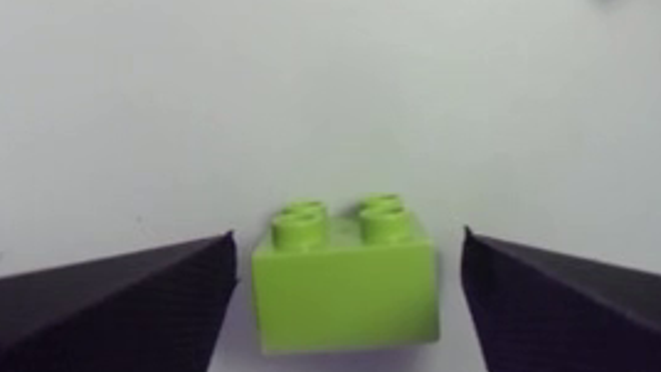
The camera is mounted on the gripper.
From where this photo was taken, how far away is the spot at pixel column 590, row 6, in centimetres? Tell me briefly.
Close to 11.5 centimetres.
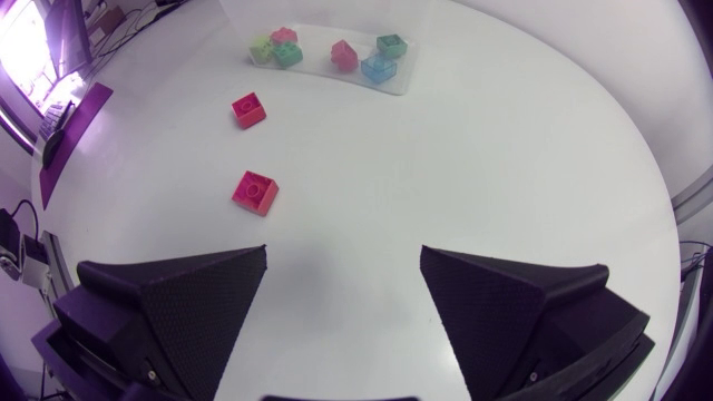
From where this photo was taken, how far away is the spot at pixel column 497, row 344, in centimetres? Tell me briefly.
Close to 5.0 centimetres.
